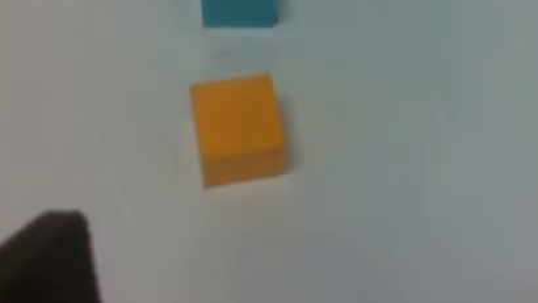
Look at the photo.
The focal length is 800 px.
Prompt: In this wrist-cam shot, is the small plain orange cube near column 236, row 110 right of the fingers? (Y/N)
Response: N

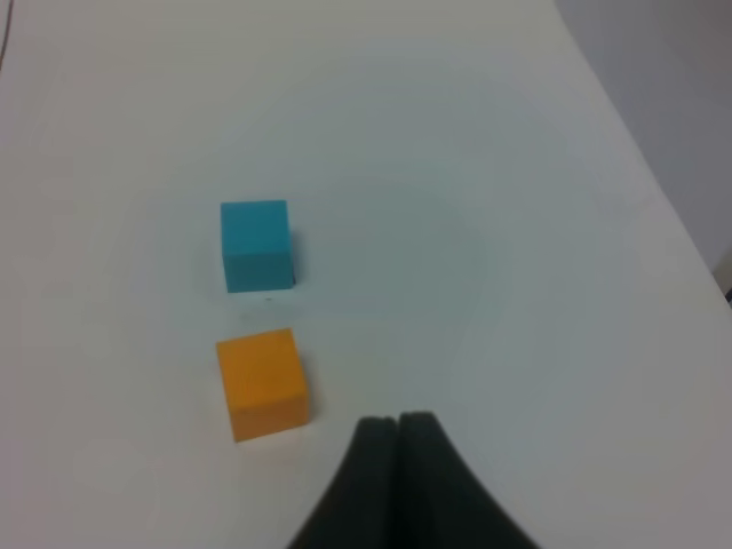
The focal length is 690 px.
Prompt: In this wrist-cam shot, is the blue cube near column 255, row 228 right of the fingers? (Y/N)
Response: N

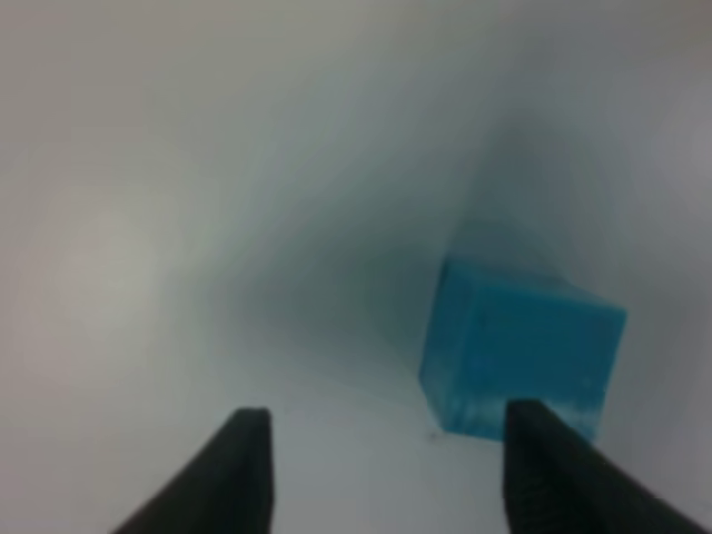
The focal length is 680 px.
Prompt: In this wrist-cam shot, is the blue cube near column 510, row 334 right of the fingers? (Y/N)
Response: Y

